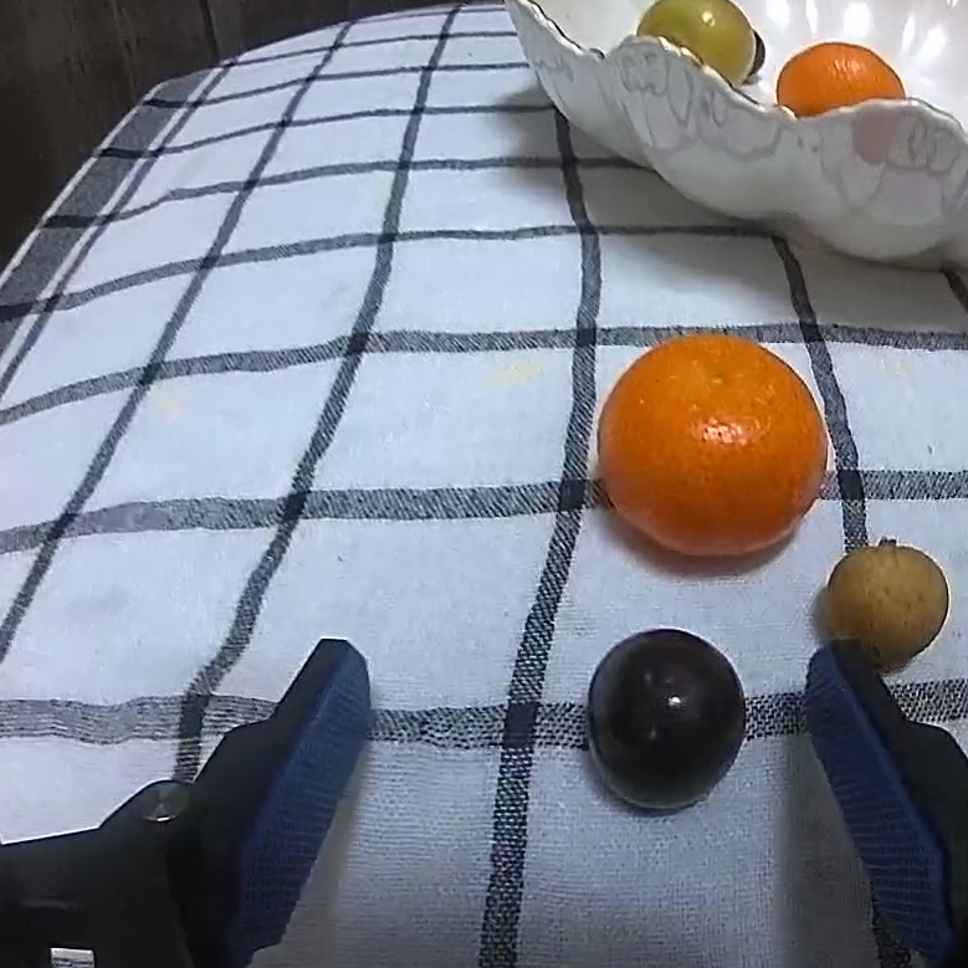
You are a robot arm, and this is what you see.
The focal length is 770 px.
1. If only the right half of the picture were kept, would the mandarin seen at (708, 440) be cropped out? Answer in JSON.
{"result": "no"}
2. If this image were displayed mirrored, would the small round fruit seen at (667, 708) show up on the right or left half? Answer in JSON.
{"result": "left"}
